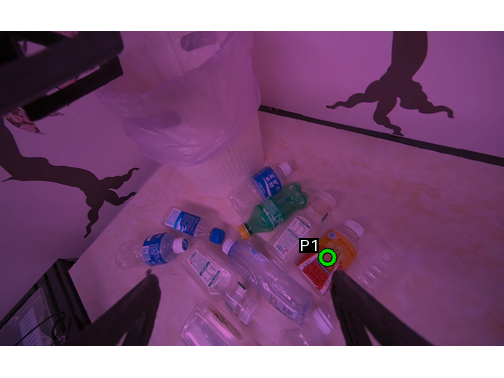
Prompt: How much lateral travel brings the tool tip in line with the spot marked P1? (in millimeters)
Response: right: 138

